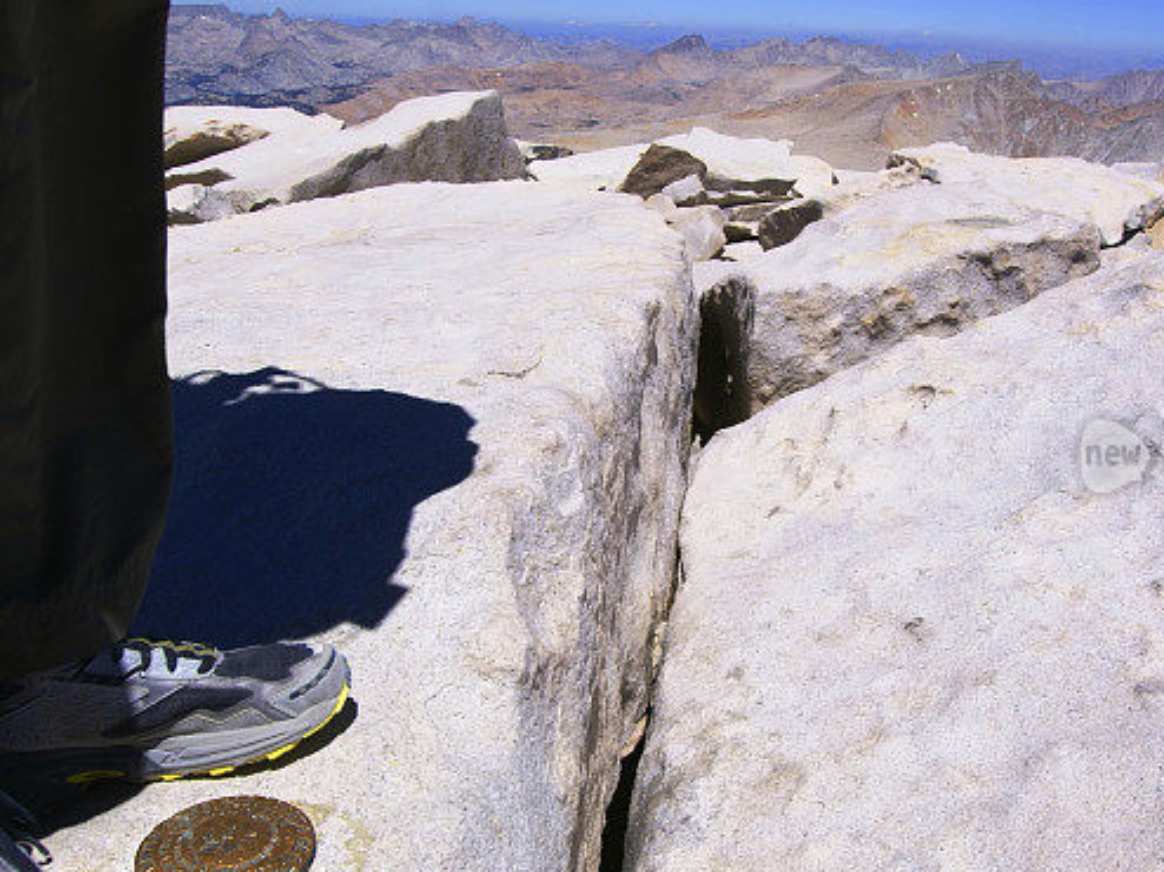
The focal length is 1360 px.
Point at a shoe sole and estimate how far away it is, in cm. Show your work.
Location: (215, 745)
Opposite edges: (67, 783), (345, 708)
Apparent span = √((345 - 67)² + (783 - 708)²) = 288 px
Real span ≈ 15.4 cm
Distance = focal length × real span / apparent span = 1360 × 15.4 / 288 = 72.7 cm
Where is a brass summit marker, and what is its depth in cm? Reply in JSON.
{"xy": [225, 854], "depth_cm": 67.9}
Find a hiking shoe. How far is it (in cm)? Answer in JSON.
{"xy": [159, 710], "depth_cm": 71.7}
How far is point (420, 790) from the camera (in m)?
0.744
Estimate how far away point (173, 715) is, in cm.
72.0
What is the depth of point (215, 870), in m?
0.669
